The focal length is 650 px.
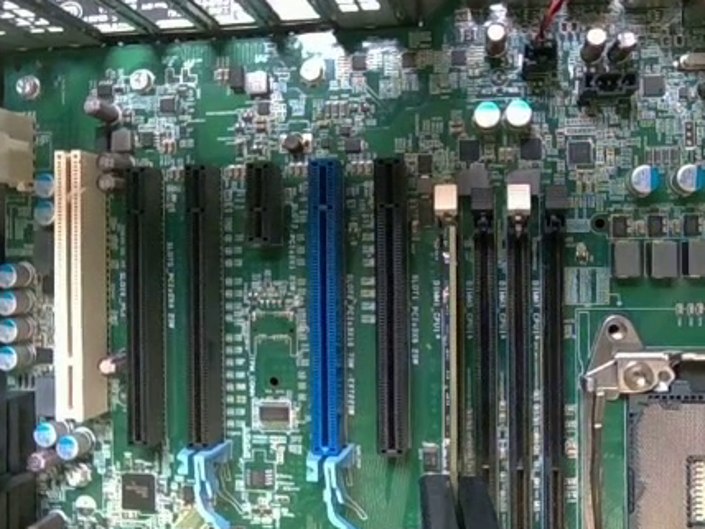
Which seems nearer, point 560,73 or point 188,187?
point 560,73

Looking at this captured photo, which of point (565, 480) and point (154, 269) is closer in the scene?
point (565, 480)

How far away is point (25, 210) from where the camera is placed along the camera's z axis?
23.2cm

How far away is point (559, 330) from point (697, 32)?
0.326 feet

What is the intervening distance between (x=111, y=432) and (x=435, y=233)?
0.13m

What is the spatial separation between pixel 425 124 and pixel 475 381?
0.269 ft

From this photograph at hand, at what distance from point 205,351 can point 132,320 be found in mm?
26

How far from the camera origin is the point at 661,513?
0.19 metres

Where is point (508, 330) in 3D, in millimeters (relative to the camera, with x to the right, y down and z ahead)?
(48, 20, 197)

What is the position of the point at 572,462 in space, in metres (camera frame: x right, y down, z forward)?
(0.067, 0.061, 0.194)

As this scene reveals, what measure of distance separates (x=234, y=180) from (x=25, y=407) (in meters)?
0.10

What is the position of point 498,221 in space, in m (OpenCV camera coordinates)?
(0.045, -0.013, 0.198)

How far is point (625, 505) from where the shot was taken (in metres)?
0.19

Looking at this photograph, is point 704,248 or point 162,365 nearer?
point 704,248

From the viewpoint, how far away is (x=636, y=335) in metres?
0.19

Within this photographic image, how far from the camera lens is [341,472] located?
0.21m

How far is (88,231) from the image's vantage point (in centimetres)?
21.6

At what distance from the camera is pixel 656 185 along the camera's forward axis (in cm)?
18.4

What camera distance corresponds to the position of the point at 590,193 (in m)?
0.19

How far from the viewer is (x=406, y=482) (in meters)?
0.20

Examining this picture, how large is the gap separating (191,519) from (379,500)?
64mm
